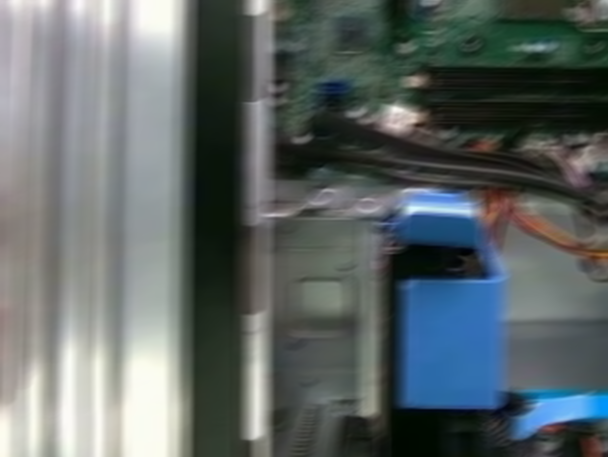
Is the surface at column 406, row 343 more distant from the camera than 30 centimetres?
no
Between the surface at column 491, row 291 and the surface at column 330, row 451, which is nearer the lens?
the surface at column 491, row 291
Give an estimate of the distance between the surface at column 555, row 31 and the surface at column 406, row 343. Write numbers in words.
thirty-one centimetres
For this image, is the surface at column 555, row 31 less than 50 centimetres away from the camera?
yes
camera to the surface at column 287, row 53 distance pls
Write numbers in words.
thirty-eight centimetres
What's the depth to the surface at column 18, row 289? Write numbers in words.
forty-three centimetres
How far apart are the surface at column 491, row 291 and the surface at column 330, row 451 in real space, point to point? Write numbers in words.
twenty-one centimetres
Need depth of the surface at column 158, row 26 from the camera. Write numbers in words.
forty-one centimetres
